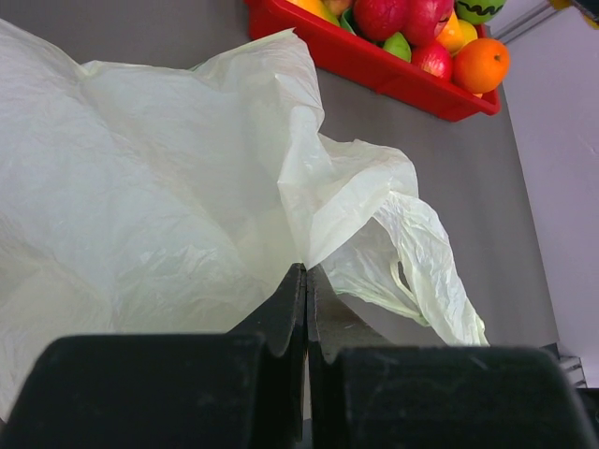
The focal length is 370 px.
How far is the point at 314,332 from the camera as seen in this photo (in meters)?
0.08

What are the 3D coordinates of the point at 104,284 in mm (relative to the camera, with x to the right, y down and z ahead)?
(-138, 41, 250)

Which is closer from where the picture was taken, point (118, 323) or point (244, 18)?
point (118, 323)

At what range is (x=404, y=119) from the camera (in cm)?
56.9

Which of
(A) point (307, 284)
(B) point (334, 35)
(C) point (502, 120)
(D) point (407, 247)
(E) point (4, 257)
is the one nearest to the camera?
(A) point (307, 284)

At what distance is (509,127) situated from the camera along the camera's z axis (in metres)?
0.78

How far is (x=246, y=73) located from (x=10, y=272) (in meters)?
0.21

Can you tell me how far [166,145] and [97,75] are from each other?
0.07 metres

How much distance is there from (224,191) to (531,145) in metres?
0.78

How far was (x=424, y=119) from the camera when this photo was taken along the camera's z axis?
600 mm

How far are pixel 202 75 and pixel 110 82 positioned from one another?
72 millimetres

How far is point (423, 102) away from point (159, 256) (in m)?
0.48

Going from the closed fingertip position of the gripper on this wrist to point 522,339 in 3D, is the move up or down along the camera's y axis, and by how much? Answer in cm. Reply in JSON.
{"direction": "down", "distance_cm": 17.9}

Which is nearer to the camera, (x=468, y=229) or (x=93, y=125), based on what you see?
(x=93, y=125)

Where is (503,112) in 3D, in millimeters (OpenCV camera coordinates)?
(427, -242, 777)

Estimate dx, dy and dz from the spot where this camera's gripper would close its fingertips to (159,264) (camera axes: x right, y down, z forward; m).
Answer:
(-0.102, 0.008, 0.106)

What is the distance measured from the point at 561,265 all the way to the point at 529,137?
11.21 inches

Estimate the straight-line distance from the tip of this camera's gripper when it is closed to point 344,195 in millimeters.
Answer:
44

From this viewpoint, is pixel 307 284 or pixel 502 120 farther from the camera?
pixel 502 120

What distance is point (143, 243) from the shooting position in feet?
0.83

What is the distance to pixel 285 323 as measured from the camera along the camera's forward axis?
87 millimetres

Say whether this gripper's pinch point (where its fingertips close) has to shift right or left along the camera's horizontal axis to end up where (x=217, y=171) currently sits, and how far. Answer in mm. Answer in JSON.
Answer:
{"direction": "left", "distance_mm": 67}

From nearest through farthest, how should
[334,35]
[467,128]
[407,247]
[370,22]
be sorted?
1. [407,247]
2. [334,35]
3. [370,22]
4. [467,128]

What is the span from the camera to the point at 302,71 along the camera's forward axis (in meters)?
0.24

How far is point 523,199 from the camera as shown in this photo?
74.3 centimetres

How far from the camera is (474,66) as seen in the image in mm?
516

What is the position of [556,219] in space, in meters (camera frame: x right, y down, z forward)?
(0.523, -0.012, 0.749)
